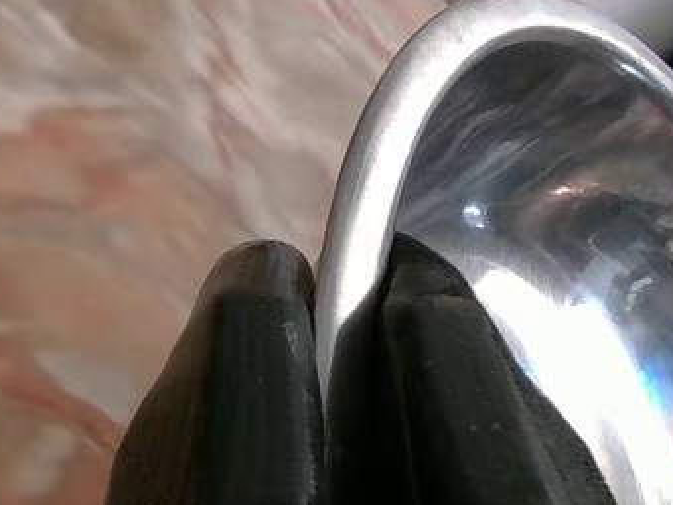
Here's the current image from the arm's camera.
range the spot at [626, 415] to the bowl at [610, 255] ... 3.7 centimetres.
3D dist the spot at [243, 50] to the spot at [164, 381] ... 41.3 centimetres.
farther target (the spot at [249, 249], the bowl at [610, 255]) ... The bowl at [610, 255].
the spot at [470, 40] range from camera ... 11.2 centimetres.
